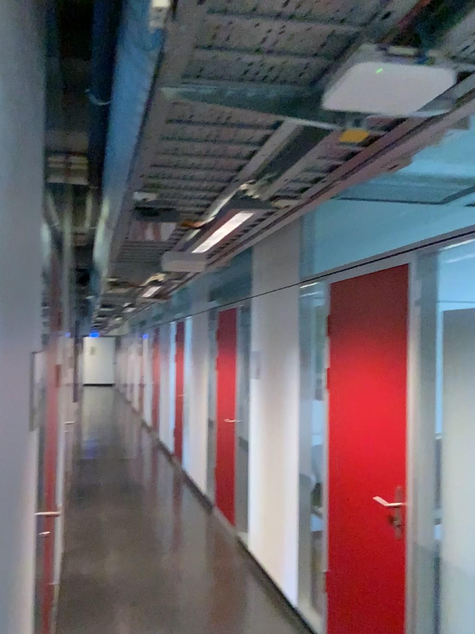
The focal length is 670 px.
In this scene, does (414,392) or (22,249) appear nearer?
(22,249)

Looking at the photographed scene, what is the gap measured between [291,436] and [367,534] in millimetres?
1241

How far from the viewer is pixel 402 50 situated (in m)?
1.43

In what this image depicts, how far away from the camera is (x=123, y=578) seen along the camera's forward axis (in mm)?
4858

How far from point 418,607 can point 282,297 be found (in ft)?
7.62

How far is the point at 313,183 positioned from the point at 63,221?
2.08 m

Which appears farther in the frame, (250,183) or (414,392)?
(414,392)

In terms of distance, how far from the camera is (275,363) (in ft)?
15.5

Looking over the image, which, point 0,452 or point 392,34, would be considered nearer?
point 0,452

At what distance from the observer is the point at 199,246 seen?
11.7 feet

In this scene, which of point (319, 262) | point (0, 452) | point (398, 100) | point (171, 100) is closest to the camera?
point (0, 452)

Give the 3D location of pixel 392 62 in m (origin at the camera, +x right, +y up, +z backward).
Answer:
(0.31, 0.51, -1.38)

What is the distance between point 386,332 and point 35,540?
179cm

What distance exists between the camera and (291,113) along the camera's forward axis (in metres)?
1.66

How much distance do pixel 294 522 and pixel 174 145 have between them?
9.62ft

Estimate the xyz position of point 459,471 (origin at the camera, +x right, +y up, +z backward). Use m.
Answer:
(0.86, -0.60, -2.63)

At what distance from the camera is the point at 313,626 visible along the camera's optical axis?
3913 millimetres

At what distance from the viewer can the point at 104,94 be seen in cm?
283

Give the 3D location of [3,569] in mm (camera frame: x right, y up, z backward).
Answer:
(-427, -461, -1203)

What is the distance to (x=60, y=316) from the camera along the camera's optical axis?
3725mm

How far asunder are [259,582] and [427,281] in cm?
306

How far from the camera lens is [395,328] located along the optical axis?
9.82 ft

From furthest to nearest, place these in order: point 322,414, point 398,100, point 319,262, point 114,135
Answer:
1. point 319,262
2. point 322,414
3. point 114,135
4. point 398,100
